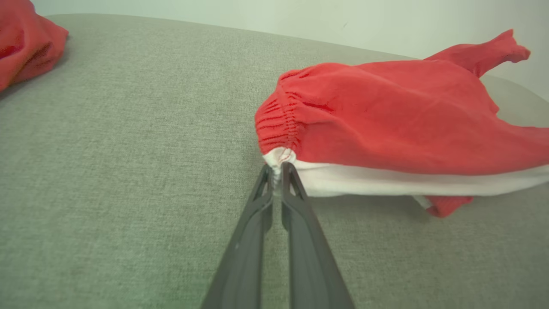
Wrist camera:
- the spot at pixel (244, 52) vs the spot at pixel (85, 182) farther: the spot at pixel (244, 52)
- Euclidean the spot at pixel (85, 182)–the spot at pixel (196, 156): 0.07 m
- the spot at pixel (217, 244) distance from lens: 0.12 m
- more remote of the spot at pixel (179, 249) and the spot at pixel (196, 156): the spot at pixel (196, 156)
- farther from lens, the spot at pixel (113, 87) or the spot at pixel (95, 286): the spot at pixel (113, 87)
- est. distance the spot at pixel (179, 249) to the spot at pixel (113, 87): 0.16 m
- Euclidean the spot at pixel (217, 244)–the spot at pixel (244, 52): 0.23 m
